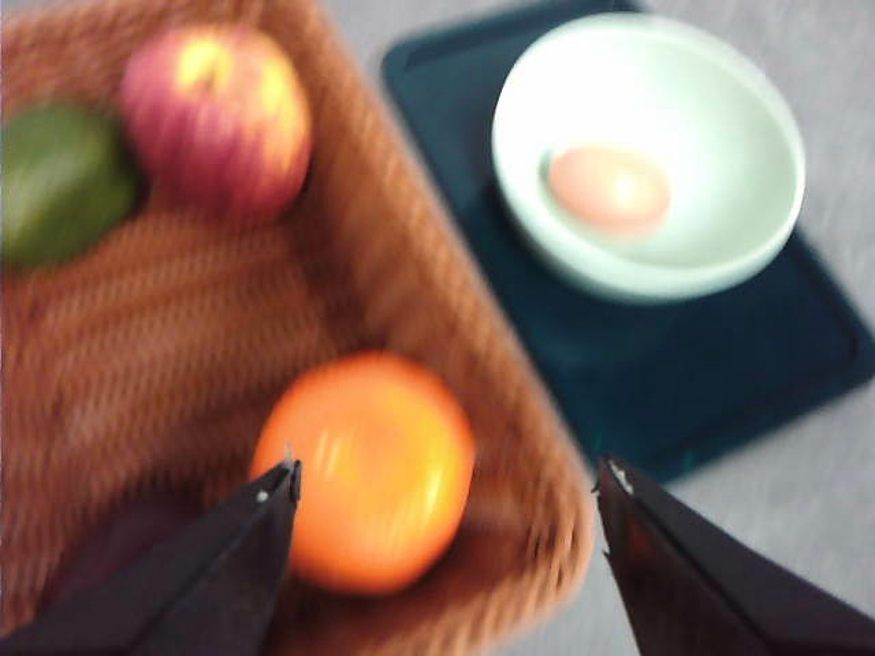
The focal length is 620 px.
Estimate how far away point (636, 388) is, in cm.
29.4
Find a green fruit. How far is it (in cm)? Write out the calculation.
Location: (54, 185)
Edge pixels: (70, 257), (73, 107)
Size in pixels = √((73 − 70)² + (257 − 107)²) = 150 px
Real size ≈ 6.0 cm
Distance = focal length × real size ÷ size in pixels = 620 × 6.0 ÷ 150 = 24.8 cm
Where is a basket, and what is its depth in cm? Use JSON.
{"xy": [398, 260], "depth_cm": 25.4}
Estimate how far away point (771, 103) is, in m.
0.30
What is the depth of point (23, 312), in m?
0.26
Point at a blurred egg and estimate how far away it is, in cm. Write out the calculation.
Location: (607, 187)
Edge pixels: (549, 169), (667, 208)
Size in pixels = √((667 − 549)² + (208 − 169)²) = 124 px
Real size ≈ 6.4 cm
Distance = focal length × real size ÷ size in pixels = 620 × 6.4 ÷ 124 = 32.0 cm
